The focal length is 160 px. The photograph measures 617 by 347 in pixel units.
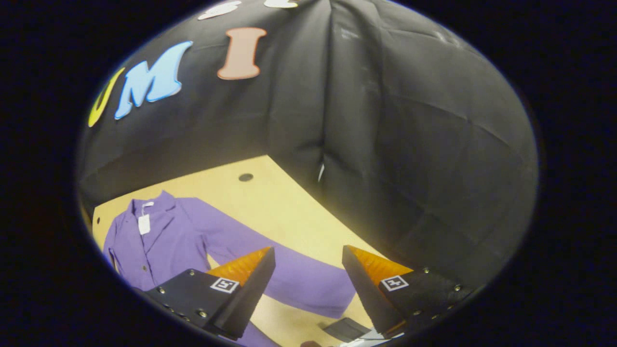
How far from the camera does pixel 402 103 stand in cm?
37.3

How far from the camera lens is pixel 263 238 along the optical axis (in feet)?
0.980

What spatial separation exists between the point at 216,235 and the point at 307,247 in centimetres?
20.7

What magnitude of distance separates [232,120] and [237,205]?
1.238 feet

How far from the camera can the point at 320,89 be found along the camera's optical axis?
21.26 inches

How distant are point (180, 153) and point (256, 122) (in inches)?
13.89

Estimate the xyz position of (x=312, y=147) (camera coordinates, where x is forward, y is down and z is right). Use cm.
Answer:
(69.9, -15.7, 1.2)

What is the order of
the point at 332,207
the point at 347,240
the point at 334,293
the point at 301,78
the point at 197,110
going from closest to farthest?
the point at 334,293 < the point at 347,240 < the point at 197,110 < the point at 301,78 < the point at 332,207

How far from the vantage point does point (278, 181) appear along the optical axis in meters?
0.496

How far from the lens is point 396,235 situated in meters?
0.561

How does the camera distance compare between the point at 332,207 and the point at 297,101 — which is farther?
the point at 332,207

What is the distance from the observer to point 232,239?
0.913ft

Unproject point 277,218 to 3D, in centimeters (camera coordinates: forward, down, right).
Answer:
(35.9, 11.2, -7.9)

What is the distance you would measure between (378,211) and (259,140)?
2.031ft

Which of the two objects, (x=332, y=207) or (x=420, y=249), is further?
(x=332, y=207)

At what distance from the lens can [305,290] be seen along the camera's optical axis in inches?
7.81

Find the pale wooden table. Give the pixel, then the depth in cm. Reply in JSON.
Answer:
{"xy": [289, 212], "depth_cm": 38.0}

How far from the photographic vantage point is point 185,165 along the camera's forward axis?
47.3 cm

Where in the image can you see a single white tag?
(143, 224)
